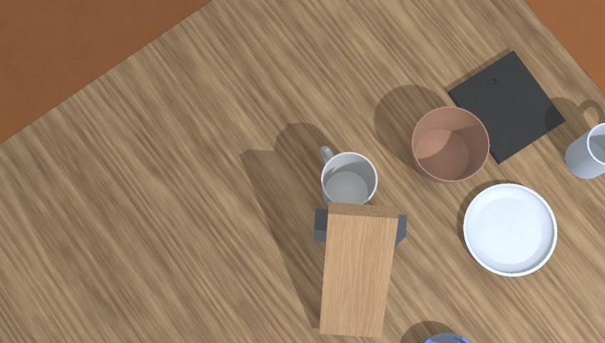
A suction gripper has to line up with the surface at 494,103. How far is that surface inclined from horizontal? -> 0°.
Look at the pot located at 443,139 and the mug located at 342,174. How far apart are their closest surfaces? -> 2.7 inches.
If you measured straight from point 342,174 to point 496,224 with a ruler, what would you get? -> 10.4 inches.
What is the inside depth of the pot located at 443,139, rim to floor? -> 3.2 inches.
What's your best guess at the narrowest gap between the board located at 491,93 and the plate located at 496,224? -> 1.4 inches.
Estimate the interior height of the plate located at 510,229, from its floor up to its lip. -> 0.5 inches.
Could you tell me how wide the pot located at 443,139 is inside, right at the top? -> 4.6 inches.
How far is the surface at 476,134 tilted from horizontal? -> 81°.
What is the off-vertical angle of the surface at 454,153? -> 90°.
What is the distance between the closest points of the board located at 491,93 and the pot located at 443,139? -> 0.9 inches.
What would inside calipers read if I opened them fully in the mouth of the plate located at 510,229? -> 5.5 inches.
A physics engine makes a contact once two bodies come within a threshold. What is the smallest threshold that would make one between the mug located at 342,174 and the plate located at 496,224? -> 6.1 inches.
